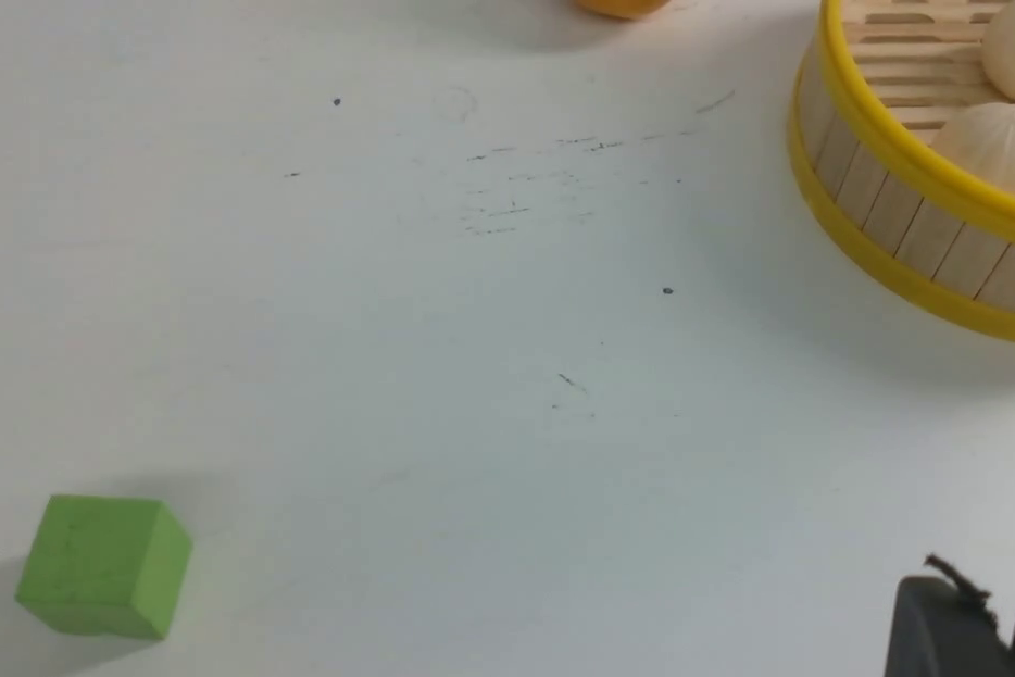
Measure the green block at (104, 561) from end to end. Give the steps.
Physical span ≈ 4.3 cm
Endpoints: (97, 636), (110, 497)
Apparent span = √((110 − 97)² + (636 − 497)²) = 140 px
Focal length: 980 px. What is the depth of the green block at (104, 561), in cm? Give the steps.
Distance from the camera = focal length × physical span / apparent span = 980 × 4.3 / 140 = 30.1 cm
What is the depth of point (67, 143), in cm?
41.7
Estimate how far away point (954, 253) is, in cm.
38.1
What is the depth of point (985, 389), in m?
0.39
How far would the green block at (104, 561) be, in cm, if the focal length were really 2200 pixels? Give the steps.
Distance from the camera = focal length × physical span / apparent span = 2200 × 4.3 / 140 = 67.6 cm
